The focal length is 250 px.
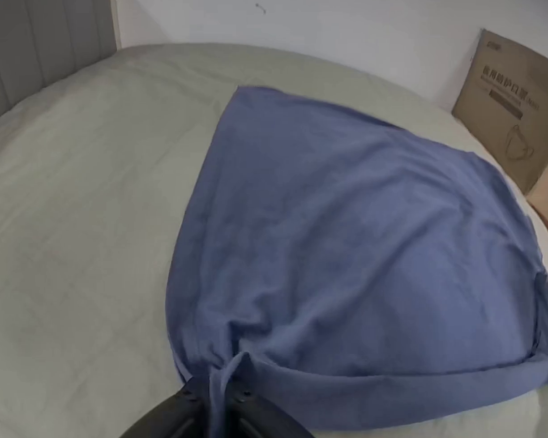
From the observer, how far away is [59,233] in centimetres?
15.5

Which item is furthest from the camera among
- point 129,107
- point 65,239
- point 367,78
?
point 367,78

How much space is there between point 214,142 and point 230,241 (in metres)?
0.142

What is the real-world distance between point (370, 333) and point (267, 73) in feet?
1.880

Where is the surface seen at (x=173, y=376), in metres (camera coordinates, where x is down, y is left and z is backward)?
(0.084, 0.052, -0.110)

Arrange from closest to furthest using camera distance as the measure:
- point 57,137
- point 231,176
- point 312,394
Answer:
1. point 312,394
2. point 231,176
3. point 57,137

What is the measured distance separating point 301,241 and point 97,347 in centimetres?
15.8

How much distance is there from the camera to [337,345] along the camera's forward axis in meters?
0.144

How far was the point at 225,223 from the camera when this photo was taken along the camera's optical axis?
192 mm

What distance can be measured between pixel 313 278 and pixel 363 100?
51.8 cm

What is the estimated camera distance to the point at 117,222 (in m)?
0.174

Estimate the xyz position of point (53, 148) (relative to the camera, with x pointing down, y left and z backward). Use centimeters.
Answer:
(-10.9, 27.2, -23.8)

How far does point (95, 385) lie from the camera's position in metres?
0.093

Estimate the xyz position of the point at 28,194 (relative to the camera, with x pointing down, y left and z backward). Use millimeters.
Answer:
(-40, 245, -178)

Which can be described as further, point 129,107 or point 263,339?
point 129,107

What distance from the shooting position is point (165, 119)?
0.304 meters

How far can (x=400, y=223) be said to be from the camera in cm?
23.7

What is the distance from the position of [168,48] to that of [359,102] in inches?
26.60

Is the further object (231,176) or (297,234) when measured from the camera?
(231,176)

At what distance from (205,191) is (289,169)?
0.091m

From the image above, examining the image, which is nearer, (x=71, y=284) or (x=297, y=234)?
(x=71, y=284)

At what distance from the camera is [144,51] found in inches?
28.00

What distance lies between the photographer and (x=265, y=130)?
31.4 centimetres
